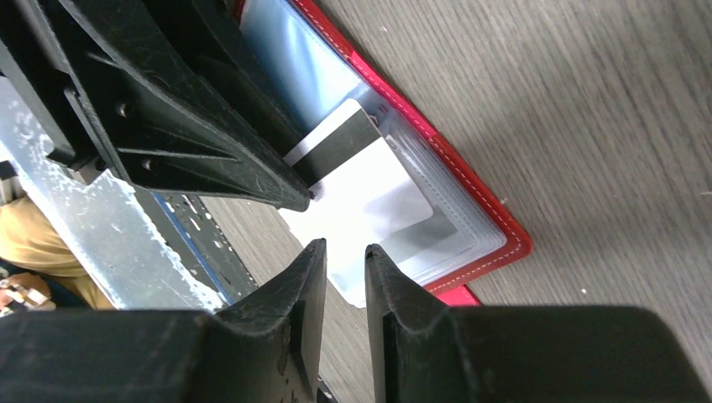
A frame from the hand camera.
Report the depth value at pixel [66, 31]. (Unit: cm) 10.8 centimetres.
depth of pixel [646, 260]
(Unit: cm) 11.7 centimetres.
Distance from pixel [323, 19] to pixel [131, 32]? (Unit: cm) 6.5 centimetres.
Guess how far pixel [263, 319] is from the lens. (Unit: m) 0.073 metres.
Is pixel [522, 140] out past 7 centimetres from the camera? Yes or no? Yes.
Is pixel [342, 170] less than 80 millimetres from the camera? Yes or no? No.
